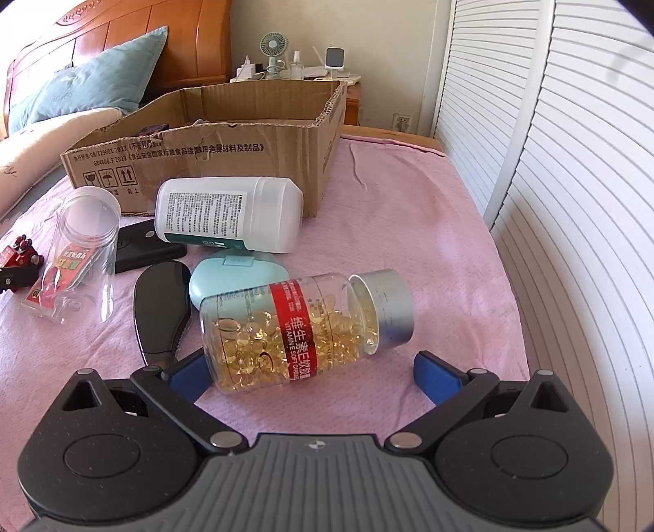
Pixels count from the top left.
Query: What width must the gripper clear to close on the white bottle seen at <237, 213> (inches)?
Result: My estimate is 1.6in.
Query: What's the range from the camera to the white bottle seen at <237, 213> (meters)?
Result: About 0.159m.
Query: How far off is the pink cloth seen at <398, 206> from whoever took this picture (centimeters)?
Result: Roughly 25.8cm.
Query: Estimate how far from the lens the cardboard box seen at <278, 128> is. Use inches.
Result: It's 7.0in away.
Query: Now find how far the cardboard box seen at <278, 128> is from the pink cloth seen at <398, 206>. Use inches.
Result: The distance is about 5.1in.
